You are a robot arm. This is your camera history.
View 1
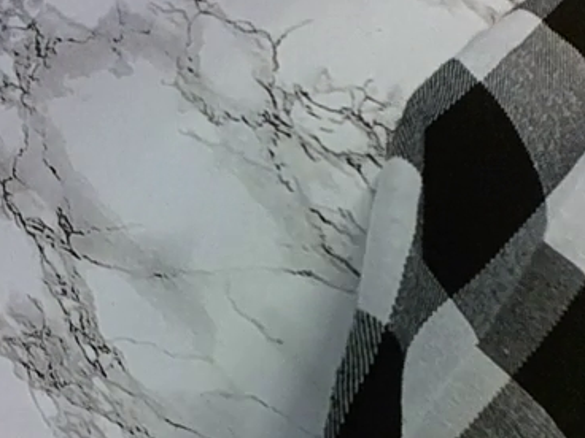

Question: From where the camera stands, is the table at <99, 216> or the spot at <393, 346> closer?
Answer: spot at <393, 346>

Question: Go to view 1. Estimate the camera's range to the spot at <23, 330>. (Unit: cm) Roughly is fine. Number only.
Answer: 20

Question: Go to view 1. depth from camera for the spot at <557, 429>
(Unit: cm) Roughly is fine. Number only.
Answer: 14

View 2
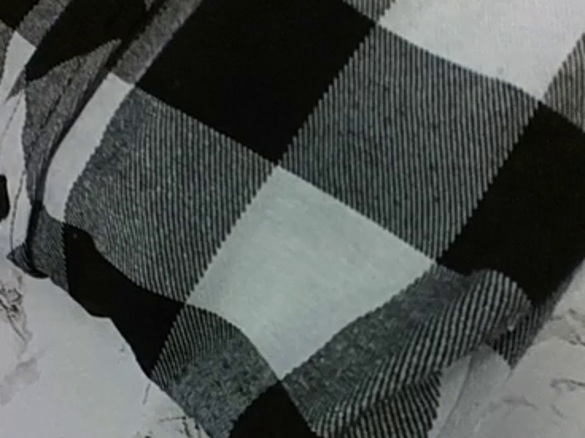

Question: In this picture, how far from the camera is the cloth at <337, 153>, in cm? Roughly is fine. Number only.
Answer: 11

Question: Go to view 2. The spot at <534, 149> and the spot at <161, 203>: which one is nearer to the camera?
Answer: spot at <534, 149>

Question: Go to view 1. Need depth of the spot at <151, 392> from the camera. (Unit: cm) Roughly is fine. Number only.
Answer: 18

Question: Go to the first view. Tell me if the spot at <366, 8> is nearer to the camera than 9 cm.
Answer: No.

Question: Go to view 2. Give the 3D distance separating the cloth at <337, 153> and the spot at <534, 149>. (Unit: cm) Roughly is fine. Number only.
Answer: 4

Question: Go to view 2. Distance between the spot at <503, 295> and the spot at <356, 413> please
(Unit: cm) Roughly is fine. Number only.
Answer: 3

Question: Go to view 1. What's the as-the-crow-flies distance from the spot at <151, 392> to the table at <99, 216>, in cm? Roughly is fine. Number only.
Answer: 7

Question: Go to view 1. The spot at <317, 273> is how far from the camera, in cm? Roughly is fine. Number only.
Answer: 18

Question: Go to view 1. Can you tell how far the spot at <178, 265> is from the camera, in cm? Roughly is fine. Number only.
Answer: 19

